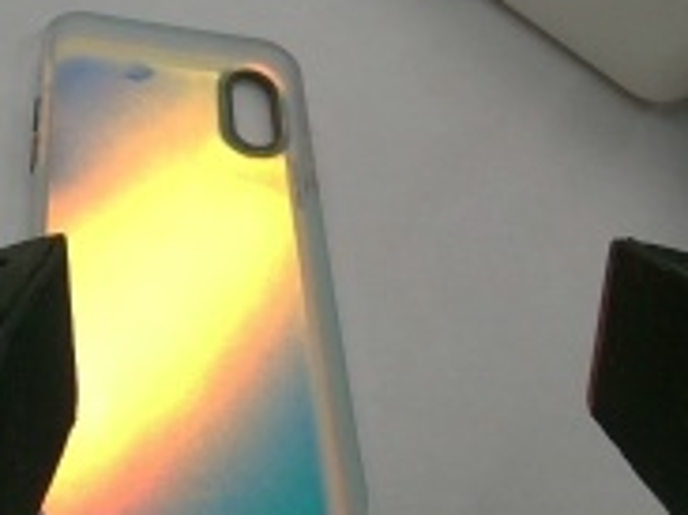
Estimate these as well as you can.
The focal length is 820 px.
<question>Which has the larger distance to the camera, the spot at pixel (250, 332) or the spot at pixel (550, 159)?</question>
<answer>the spot at pixel (550, 159)</answer>
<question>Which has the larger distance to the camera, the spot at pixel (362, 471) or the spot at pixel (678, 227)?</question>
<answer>the spot at pixel (678, 227)</answer>
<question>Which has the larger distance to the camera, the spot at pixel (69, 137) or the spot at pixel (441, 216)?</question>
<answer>the spot at pixel (441, 216)</answer>
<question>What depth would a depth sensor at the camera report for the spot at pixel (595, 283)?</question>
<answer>around 10.1 inches</answer>
